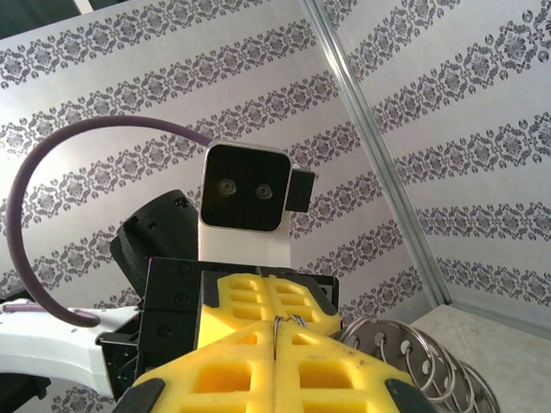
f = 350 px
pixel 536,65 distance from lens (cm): 47.8
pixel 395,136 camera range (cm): 81.1
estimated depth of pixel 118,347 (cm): 26.8
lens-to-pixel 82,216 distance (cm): 72.5
